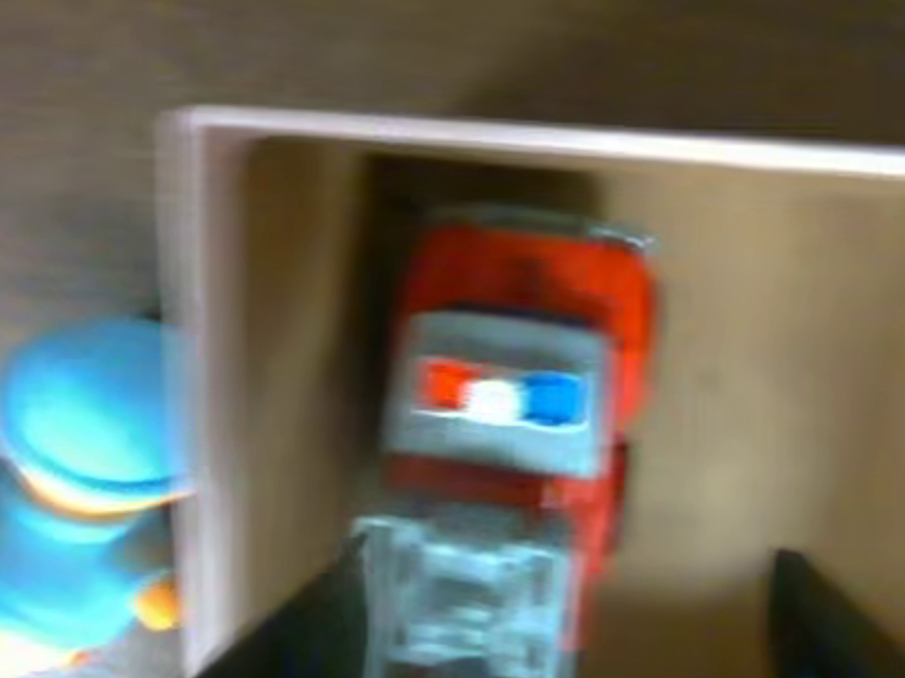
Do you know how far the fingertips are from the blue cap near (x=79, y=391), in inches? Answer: approximately 5.3 inches
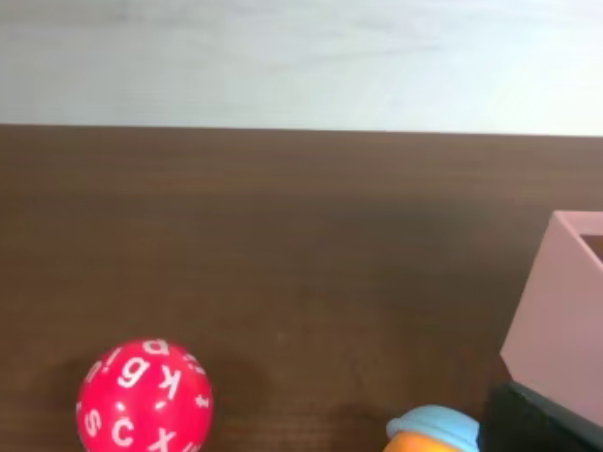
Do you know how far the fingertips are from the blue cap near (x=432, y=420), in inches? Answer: approximately 6.9 inches
